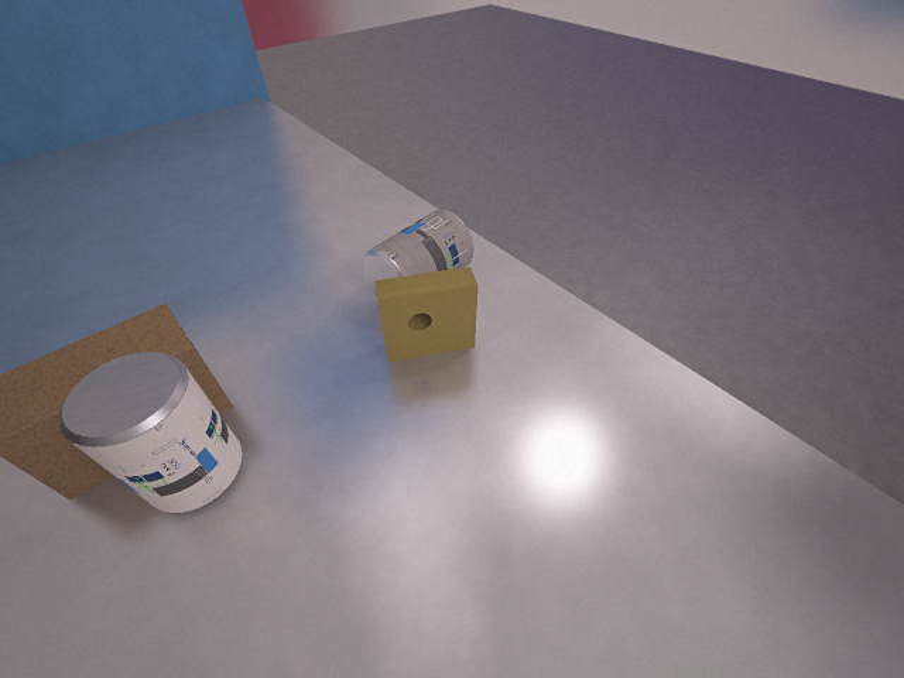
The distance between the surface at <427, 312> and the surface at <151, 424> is 222 millimeters.
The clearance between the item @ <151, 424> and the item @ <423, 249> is 199 millimeters.
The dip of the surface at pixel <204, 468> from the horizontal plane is 90 deg.
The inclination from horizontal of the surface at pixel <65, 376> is 0 deg.
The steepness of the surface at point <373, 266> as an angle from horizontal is 90 deg.
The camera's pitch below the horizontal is 47 deg.
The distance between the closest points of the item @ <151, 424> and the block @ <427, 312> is 149 millimeters.
